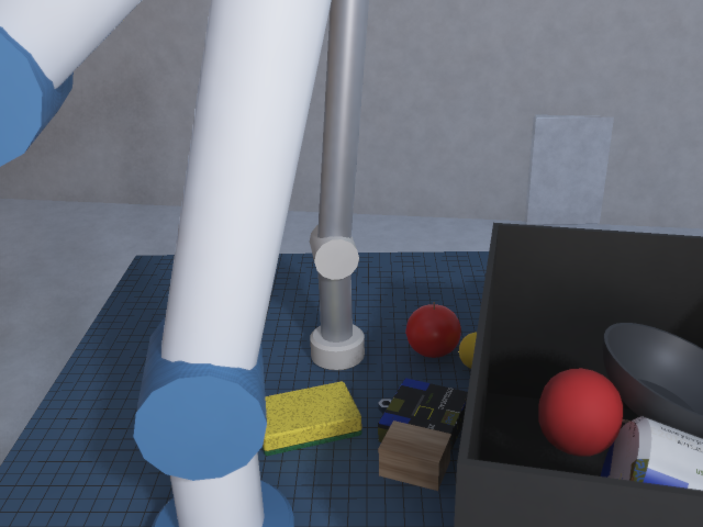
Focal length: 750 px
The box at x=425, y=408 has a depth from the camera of 32.3 inches.
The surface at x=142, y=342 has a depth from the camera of 39.7 inches.
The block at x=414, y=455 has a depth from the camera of 29.1 inches.
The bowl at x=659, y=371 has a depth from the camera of 25.5 inches.
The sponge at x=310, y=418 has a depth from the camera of 31.9 inches.
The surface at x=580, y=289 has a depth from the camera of 31.4 inches.
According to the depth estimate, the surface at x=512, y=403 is 34.0 inches from the camera.
